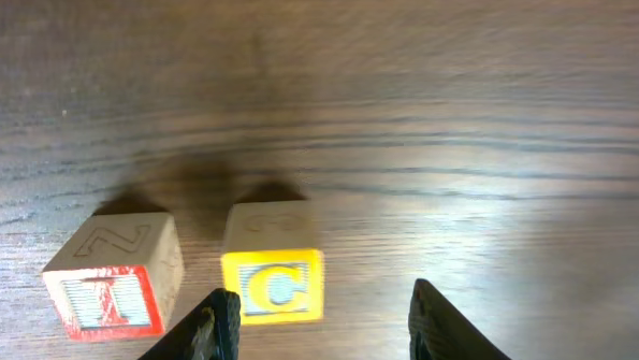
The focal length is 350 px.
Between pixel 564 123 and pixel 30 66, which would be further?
pixel 564 123

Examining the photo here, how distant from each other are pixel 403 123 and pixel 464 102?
0.072ft

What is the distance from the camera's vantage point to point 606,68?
12.1 centimetres

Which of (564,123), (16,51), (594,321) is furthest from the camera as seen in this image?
(594,321)

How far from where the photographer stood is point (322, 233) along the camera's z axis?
138 mm

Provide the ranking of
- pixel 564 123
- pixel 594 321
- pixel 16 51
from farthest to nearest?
pixel 594 321 → pixel 564 123 → pixel 16 51

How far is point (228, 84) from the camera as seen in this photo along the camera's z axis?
110 millimetres

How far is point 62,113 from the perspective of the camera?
4.24 inches

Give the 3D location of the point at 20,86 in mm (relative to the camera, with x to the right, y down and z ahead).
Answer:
(-91, -28, 103)

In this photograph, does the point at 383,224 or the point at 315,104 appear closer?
the point at 315,104

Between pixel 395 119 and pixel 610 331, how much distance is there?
172 millimetres

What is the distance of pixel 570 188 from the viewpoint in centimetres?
14.1

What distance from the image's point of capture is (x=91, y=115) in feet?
0.358

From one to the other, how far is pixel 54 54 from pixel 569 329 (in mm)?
248

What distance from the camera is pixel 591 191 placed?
143 millimetres

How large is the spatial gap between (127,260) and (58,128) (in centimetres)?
4.9

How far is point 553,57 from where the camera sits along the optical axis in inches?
4.63

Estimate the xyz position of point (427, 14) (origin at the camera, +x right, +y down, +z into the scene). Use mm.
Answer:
(34, -51, 109)

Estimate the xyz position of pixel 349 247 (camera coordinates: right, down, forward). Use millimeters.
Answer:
(12, 27, 142)

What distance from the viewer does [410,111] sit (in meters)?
0.120

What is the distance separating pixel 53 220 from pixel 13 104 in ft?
0.139

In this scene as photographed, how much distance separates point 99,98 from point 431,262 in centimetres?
13.9
